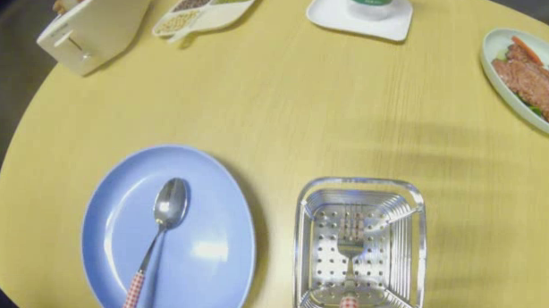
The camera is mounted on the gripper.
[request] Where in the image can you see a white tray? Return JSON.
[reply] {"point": [328, 10]}
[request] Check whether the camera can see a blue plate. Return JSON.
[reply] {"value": true}
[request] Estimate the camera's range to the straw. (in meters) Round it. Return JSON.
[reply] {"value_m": null}
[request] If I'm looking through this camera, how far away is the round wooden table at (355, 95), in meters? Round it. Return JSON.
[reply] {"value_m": 0.31}
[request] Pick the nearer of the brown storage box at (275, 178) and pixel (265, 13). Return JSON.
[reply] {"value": null}
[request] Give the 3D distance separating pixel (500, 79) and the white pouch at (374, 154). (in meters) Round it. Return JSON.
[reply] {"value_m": null}
